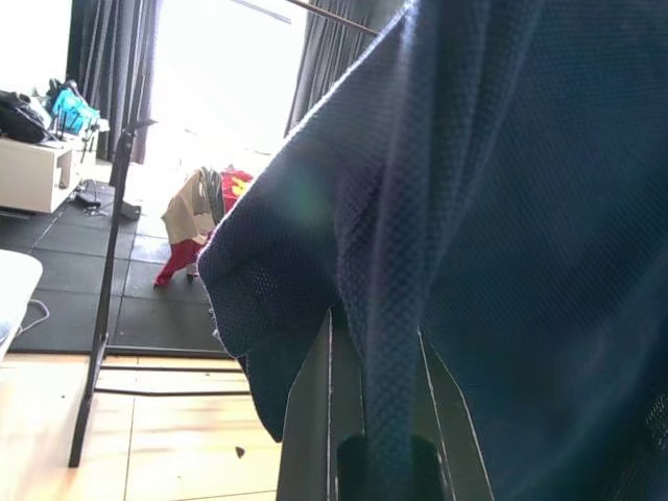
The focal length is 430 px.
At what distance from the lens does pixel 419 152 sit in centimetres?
6.2

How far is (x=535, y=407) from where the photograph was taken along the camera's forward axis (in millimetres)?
109

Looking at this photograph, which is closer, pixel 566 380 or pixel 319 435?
pixel 319 435

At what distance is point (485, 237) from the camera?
3.51 inches

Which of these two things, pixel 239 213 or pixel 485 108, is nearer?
pixel 485 108

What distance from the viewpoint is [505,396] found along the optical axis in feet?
0.35

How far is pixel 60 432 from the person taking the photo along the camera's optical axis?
3.496 feet

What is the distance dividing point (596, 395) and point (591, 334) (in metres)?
0.02

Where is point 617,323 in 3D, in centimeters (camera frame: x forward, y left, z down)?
(10.2, -6.8, 1.8)

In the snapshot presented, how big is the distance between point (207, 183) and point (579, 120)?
1.04 metres

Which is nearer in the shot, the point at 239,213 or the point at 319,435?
the point at 319,435

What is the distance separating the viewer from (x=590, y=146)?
8.5 cm

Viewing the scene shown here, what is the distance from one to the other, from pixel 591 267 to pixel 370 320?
0.203ft

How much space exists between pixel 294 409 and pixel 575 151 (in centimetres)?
7.4

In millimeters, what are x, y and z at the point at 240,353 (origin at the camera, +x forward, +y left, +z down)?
(126, 29, 31)

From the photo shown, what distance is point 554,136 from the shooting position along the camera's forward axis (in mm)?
98

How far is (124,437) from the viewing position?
3.603ft
